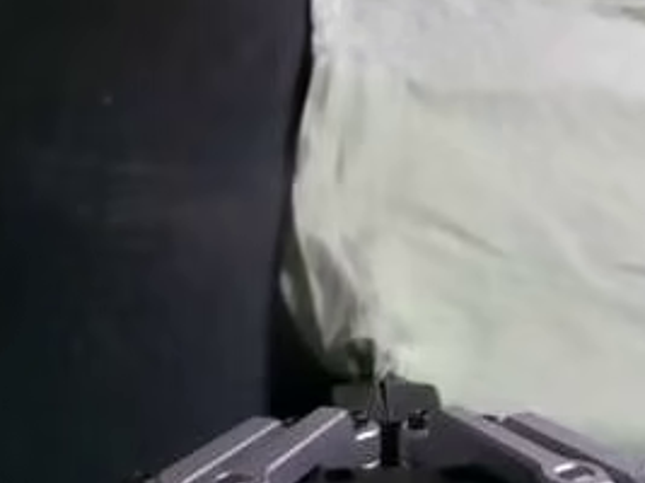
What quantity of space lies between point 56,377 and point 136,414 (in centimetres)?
2.6

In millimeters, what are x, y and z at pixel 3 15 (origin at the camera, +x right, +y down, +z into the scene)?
(-159, -113, 395)

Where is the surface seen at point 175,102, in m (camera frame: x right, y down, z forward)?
(-0.067, -0.063, 0.361)

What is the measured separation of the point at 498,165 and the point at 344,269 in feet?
0.37

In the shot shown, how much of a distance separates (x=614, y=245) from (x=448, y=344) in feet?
0.31

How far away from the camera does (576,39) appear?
0.49m

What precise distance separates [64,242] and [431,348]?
13.3 centimetres

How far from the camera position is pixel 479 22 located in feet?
1.58

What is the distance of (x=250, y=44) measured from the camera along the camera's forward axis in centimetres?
41.9

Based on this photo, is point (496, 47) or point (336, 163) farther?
point (496, 47)

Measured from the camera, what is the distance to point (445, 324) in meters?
0.28

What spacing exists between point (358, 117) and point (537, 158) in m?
0.09

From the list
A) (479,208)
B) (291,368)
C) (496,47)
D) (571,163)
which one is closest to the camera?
(291,368)

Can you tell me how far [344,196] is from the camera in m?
0.32

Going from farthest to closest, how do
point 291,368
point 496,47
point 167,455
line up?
point 496,47, point 291,368, point 167,455

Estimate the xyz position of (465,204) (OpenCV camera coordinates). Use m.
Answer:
(0.059, -0.016, 0.328)

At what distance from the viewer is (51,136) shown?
325mm

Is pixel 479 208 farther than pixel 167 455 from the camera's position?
Yes

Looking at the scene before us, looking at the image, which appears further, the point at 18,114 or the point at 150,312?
the point at 18,114

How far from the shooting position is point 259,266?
288 millimetres

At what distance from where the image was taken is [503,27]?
0.48 meters

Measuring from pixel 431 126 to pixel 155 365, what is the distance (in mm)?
185

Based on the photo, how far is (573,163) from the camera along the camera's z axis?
0.37 metres
